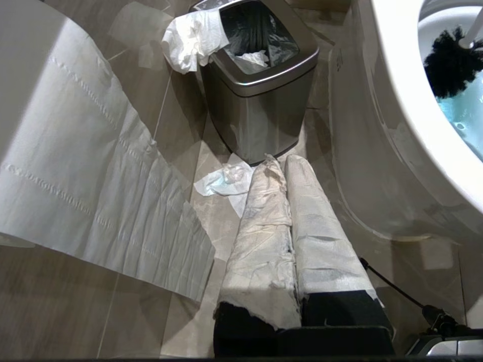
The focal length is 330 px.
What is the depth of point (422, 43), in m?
0.527
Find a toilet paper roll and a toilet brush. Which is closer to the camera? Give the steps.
Toilet paper roll: pixel (53, 176), depth ≈ 16.0 cm
Toilet brush: pixel (455, 61), depth ≈ 53.7 cm
Comparison: 16.0 < 53.7
Answer: toilet paper roll
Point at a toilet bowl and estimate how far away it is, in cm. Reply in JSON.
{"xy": [466, 182], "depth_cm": 32.8}
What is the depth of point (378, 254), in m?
0.765
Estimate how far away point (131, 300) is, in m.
0.492
